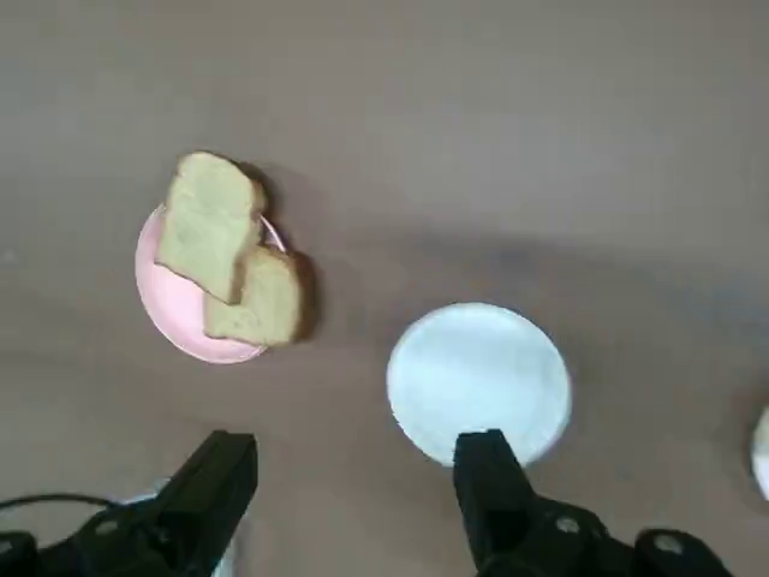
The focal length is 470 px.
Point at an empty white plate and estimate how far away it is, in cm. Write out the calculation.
Pixel: (480, 376)
Opposite edges: (387, 384), (571, 384)
Size in pixels = 571 − 387 = 184 px
Actual size ≈ 18.8 cm
Depth = focal length × actual size / size in pixels = 470 × 18.8 / 184 = 48.0 cm
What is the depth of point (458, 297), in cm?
48.5
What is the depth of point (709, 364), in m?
0.438
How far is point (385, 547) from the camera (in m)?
0.569
